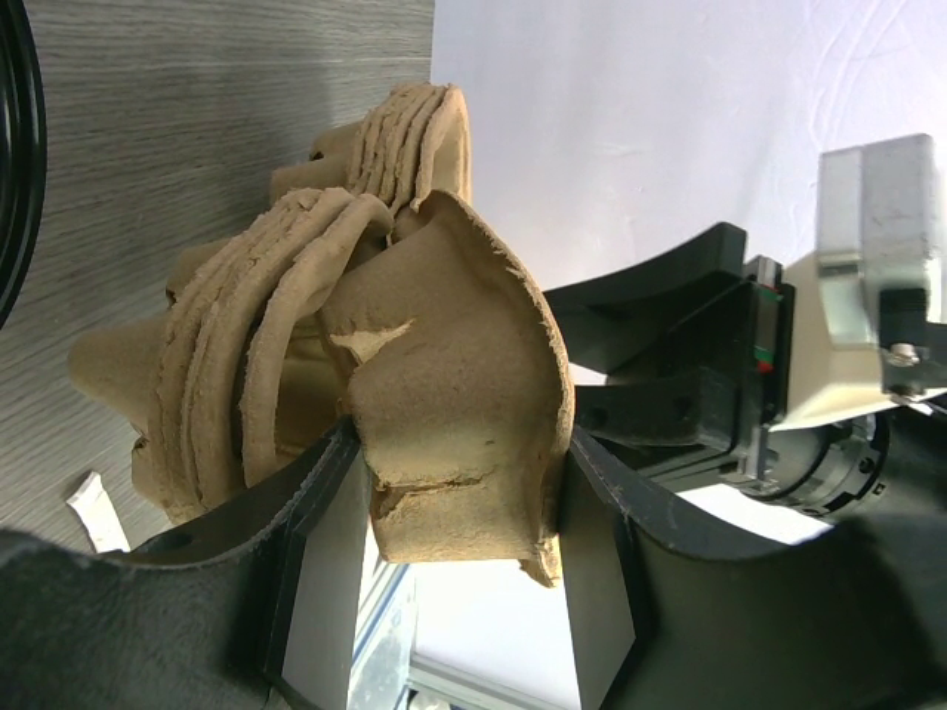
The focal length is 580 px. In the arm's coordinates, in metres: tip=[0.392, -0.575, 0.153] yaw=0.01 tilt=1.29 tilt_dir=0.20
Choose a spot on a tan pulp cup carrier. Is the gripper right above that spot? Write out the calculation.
Tan pulp cup carrier: pixel (370, 302)
Going straight down, the gripper lands at: (313, 396)
Gap right in the image ≈ 0.011 m
Gap up in the image ≈ 0.027 m
Image right, in the arm's axes = (cos(yaw), sin(yaw)) = (cos(0.01), sin(0.01)) = (1.000, 0.010)
Image up, in the arm's axes = (-sin(yaw), cos(yaw)) = (-0.010, 1.000)
Move = gap right × image right + gap up × image up = 0.011 × (1.000, 0.010) + 0.027 × (-0.010, 1.000) = (0.011, 0.027) m
Goal = tip + move = (0.392, -0.575) + (0.011, 0.027) = (0.403, -0.548) m
Length of the move = √(0.011² + 0.027²) = 0.029 m
Lined up (within 0.02 m)? 0.029 ≥ 0.02, so no
